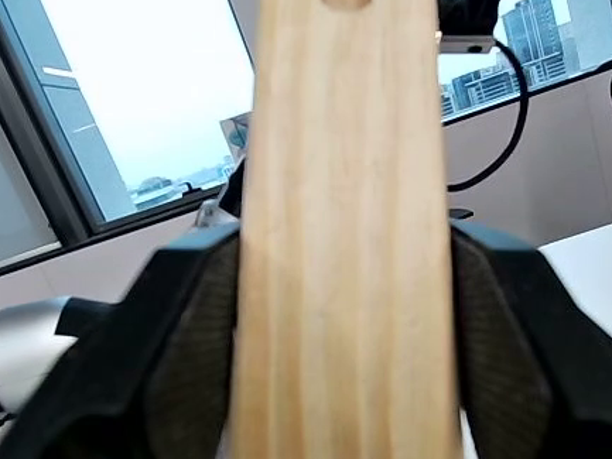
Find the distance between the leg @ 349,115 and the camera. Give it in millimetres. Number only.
85

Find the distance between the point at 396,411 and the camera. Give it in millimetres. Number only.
72

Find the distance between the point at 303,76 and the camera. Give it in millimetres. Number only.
87

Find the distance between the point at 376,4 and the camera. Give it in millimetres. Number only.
88

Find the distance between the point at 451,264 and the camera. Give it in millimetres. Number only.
78

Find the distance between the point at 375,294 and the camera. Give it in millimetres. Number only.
77

